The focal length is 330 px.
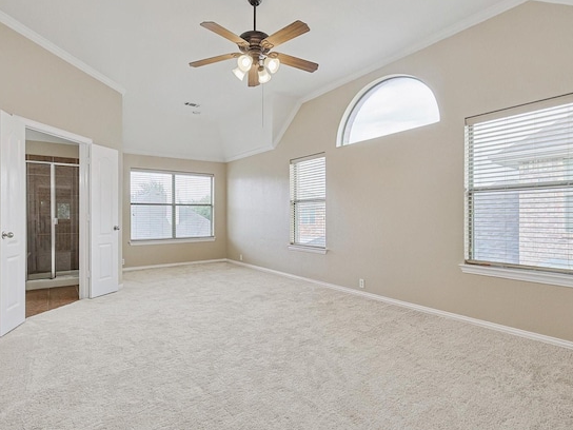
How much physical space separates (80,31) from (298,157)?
11.7ft

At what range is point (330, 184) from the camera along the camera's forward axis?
5.33 m

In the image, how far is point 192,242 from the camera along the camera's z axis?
25.7ft

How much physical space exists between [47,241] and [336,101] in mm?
5726

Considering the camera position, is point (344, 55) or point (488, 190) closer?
point (488, 190)

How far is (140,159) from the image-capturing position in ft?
23.2

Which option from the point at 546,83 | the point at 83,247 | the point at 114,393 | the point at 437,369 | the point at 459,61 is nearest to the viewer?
the point at 114,393

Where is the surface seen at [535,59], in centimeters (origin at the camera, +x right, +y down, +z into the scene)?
(233, -145, 315)

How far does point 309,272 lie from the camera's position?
576cm

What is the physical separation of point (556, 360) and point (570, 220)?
1.21 metres

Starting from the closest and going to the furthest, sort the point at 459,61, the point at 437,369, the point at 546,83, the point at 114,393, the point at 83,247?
the point at 114,393 → the point at 437,369 → the point at 546,83 → the point at 459,61 → the point at 83,247

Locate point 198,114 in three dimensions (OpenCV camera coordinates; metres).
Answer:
(-1.78, -2.03, 6.58)

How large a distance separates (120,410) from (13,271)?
7.73 ft

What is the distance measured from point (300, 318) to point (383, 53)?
343 cm

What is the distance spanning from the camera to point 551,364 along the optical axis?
8.80ft

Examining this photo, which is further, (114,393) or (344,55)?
(344,55)

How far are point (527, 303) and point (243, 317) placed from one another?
9.41 feet

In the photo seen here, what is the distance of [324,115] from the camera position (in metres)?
5.36

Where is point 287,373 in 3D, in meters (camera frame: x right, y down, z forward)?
(0.00, 1.19, 2.48)

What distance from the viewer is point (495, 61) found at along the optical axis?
3.40 m

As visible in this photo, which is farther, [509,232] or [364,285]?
[364,285]

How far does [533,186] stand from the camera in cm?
322

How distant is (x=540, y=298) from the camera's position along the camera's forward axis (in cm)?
313
